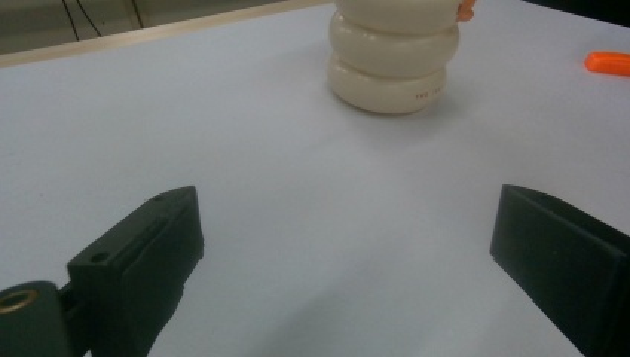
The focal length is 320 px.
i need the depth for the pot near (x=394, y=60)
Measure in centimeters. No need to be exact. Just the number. 23
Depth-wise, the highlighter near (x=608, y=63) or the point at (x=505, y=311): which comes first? point at (x=505, y=311)
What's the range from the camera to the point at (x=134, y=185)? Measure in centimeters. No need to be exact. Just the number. 20
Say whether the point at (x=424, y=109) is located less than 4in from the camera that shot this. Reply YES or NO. NO.
